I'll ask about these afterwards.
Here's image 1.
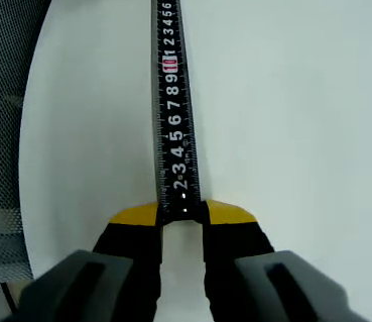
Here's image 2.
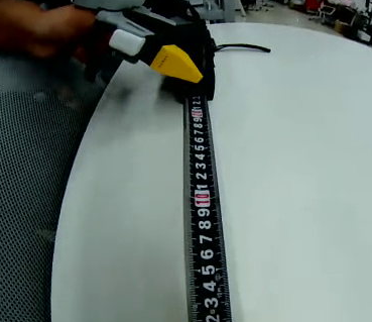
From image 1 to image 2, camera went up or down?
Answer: up
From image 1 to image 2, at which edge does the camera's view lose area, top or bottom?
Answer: bottom
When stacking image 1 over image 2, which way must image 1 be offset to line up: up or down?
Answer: down
